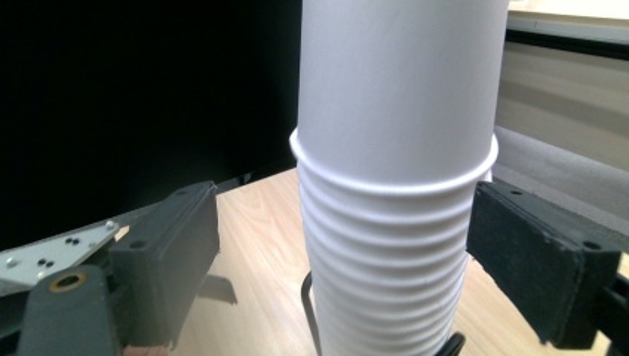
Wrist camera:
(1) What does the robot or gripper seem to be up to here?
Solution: It seems to be grasping a stack of white cups.
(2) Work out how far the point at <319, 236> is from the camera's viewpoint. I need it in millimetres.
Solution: 149
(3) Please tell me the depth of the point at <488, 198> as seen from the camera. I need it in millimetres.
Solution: 88
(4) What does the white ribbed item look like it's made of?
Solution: Paper or thin plastic
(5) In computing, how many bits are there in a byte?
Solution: Eight bits
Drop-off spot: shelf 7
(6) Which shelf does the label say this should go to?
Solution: Shelf 7
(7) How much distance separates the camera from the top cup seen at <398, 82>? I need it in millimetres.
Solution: 105
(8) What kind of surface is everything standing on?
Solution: A light wood-look tabletop
